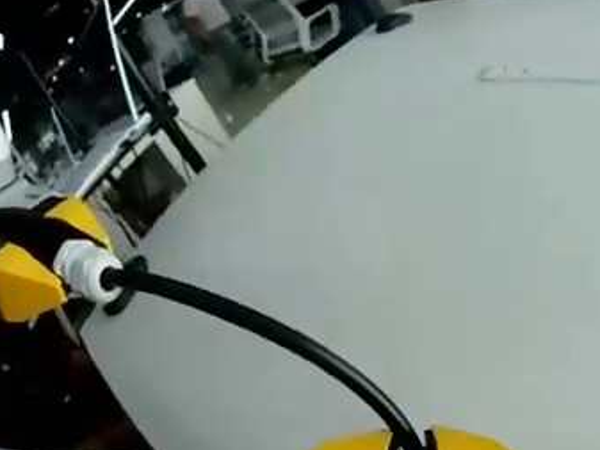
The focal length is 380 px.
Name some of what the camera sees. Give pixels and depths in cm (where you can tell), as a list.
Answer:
- gland (88,273)
- cable (273,333)
- power strip (577,75): 35.9 cm

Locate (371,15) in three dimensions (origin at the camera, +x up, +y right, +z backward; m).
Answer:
(1.571, 0.437, -2.467)

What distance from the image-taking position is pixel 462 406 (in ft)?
0.613

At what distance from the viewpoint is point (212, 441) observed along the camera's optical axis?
0.855 feet

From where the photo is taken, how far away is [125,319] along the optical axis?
46.5cm

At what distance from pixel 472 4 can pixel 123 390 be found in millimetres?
1065

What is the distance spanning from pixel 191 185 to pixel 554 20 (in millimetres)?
747

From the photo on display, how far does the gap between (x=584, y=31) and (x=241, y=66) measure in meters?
4.134

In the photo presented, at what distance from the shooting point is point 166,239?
560mm

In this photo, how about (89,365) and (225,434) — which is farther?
(89,365)

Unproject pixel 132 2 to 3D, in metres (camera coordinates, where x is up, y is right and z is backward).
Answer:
(2.883, -2.420, -4.025)

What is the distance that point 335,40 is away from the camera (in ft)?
8.337

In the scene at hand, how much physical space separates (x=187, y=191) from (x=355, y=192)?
14.62 inches

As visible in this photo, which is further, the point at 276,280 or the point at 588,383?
the point at 276,280

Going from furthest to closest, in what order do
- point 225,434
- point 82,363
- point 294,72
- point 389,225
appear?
point 294,72
point 82,363
point 389,225
point 225,434

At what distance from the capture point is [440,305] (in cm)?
24.5

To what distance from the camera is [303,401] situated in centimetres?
24.8

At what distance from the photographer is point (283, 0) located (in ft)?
7.327
